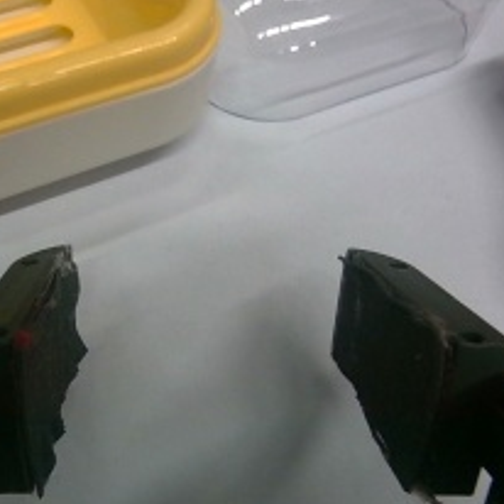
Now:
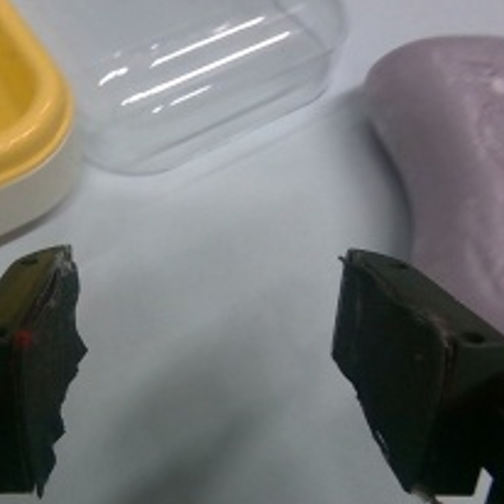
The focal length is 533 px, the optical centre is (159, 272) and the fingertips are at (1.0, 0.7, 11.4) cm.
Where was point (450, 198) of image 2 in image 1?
out of view
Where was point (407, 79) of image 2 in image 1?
out of view
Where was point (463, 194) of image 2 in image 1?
out of view
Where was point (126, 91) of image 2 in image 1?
[262, 24]
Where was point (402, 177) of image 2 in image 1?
out of view
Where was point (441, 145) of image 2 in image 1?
out of view
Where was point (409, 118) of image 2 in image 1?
out of view
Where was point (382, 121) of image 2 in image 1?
out of view
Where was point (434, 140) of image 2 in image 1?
out of view
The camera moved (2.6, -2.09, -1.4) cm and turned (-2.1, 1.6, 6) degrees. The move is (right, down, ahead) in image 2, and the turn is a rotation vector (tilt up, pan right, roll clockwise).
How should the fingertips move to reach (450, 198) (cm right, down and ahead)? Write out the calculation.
Match in image 1: out of view, so can't triangulate
Depth ≈ 12.5 cm
Right of the camera = (x - centre x) · depth / focal length = (450 - 159) · 12.5 / 533 = 6.8 cm
Down from the camera = (y - centre y) · depth / focal length = (198 - 272) · 12.5 / 533 = -1.7 cm
From the fingertips = (right, down, depth) - fingertips = (6.8, -1.7, 12.5) - (1.0, 0.7, 11.4) = (5.8, -2.4, 1.1) cm
Would the fingertips close on that exact spot? no
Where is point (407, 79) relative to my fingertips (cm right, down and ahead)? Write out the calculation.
Match in image 1: out of view, so can't triangulate
Depth ≈ 14.2 cm
Right of the camera = (x - centre x) · depth / focal length = (407 - 159) · 14.2 / 533 = 6.6 cm
Down from the camera = (y - centre y) · depth / focal length = (79 - 272) · 14.2 / 533 = -5.1 cm
From the fingertips = (right, down, depth) - fingertips = (6.6, -5.1, 14.2) - (1.0, 0.7, 11.4) = (5.6, -5.8, 2.8) cm
Would the fingertips close on that exact spot? no
